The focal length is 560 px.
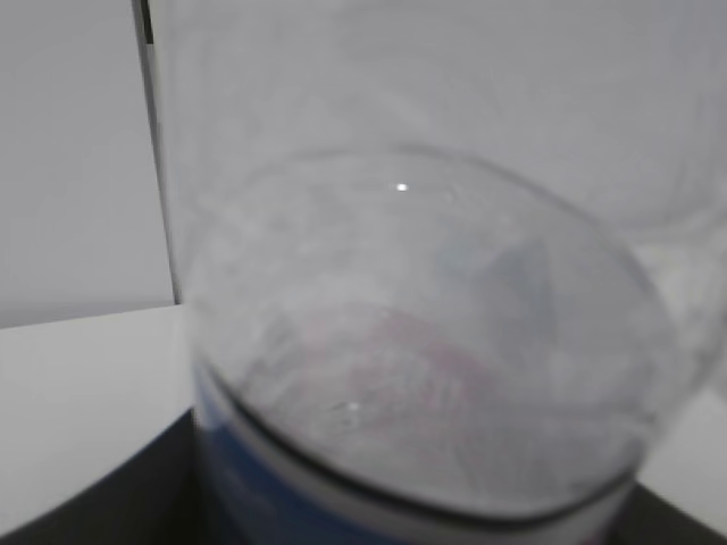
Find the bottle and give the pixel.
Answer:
(420, 329)

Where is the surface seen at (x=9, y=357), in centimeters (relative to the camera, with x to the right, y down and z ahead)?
(-19.7, 5.8, 31.4)

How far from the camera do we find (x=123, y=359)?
1.033 feet

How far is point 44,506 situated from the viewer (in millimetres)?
226

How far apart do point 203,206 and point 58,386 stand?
0.12 m

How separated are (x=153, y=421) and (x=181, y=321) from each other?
0.09m

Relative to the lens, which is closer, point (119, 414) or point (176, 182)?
point (119, 414)

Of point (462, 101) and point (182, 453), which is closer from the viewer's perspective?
point (182, 453)

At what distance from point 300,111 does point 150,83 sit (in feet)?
0.28

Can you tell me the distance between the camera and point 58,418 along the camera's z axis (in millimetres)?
272

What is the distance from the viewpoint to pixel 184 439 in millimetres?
89

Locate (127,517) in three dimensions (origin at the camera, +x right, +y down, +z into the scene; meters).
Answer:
(-0.029, 0.032, 0.069)

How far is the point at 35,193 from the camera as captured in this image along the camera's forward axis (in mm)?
319

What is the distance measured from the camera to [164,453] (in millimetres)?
85

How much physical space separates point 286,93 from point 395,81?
6.7cm

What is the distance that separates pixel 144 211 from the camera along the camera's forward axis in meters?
0.34

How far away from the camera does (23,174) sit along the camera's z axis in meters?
0.31

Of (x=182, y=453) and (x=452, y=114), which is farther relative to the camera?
(x=452, y=114)
